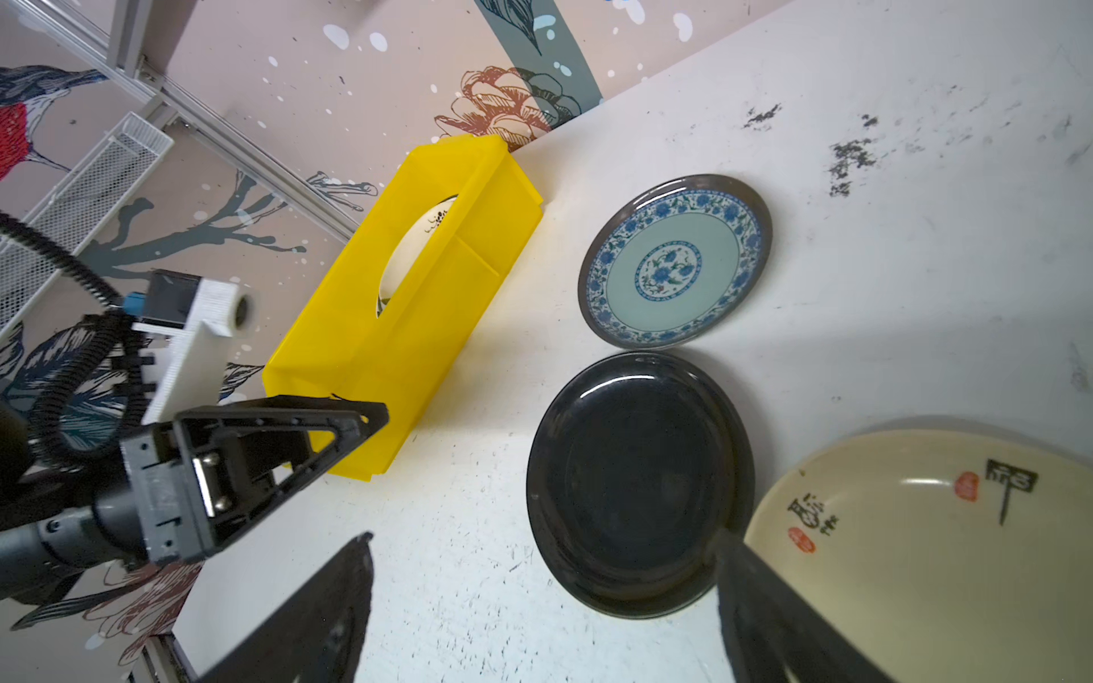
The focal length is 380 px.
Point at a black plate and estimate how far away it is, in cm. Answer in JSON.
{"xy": [639, 480], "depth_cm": 24.7}
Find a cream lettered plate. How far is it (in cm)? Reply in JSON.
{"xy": [921, 549], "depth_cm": 16.6}
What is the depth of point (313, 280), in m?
0.819
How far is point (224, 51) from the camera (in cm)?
58.0
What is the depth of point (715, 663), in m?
0.190
